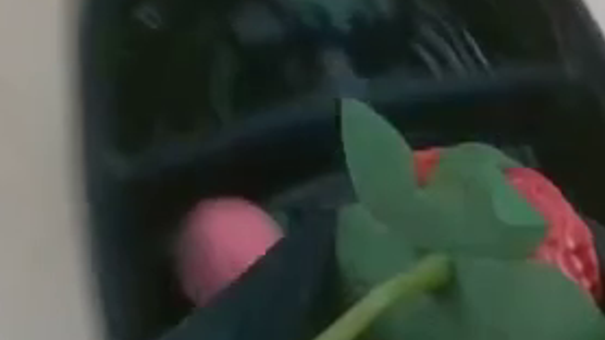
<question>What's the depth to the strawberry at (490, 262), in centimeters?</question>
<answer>7.7 cm.</answer>
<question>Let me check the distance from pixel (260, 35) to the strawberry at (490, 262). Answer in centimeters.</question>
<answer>18.2 cm.</answer>
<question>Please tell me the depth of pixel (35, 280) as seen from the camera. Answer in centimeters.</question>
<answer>22.5 cm.</answer>
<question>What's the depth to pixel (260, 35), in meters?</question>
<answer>0.247 m.</answer>
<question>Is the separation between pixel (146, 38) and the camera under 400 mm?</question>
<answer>Yes.</answer>
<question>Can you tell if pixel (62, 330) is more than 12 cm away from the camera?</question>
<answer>Yes.</answer>
